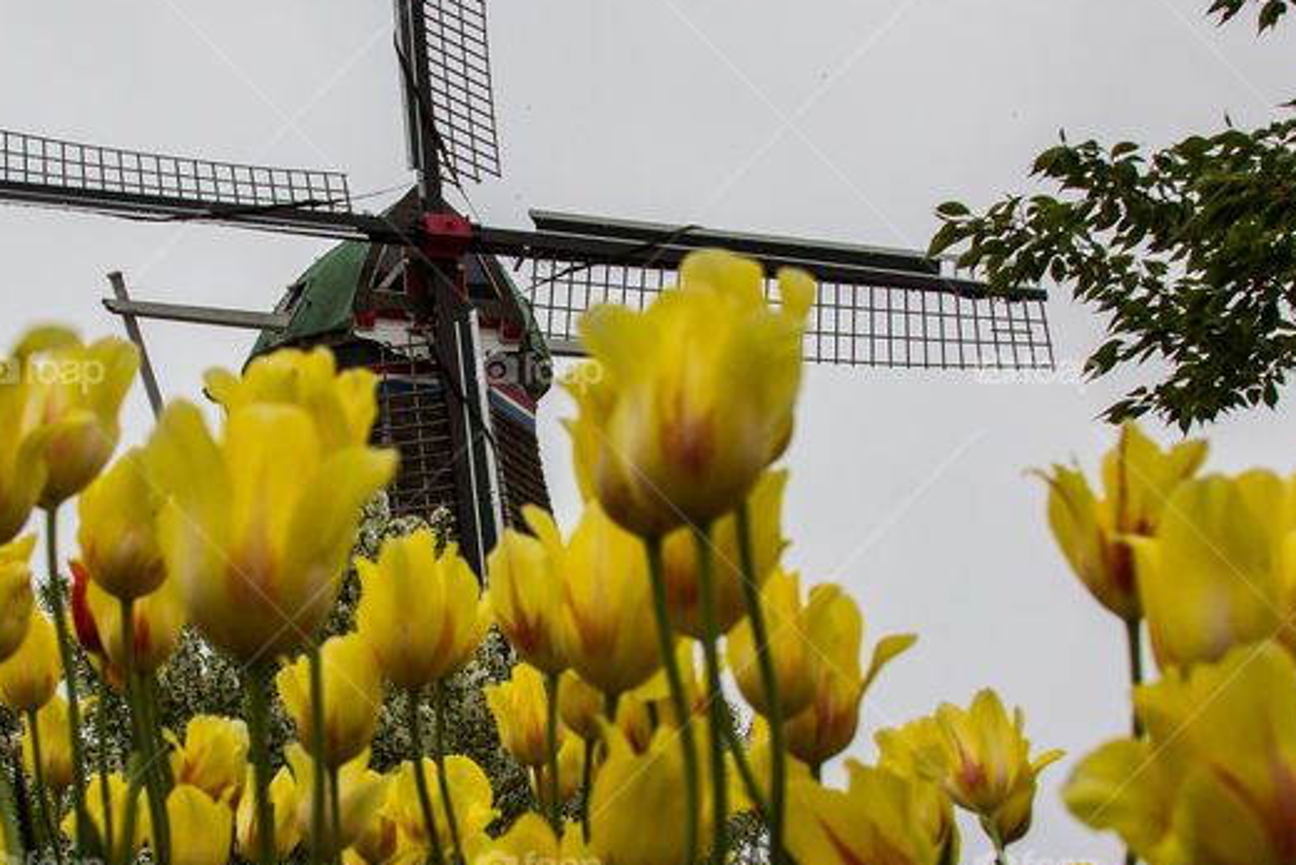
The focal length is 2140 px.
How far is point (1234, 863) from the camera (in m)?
0.48
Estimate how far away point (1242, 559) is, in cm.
53.8
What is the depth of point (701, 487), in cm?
55.9
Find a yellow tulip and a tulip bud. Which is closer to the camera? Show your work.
Yellow tulip: pixel (1219, 781), depth ~ 47.8 cm
Tulip bud: pixel (689, 392), depth ~ 56.2 cm
Comparison: 47.8 < 56.2
Closer: yellow tulip
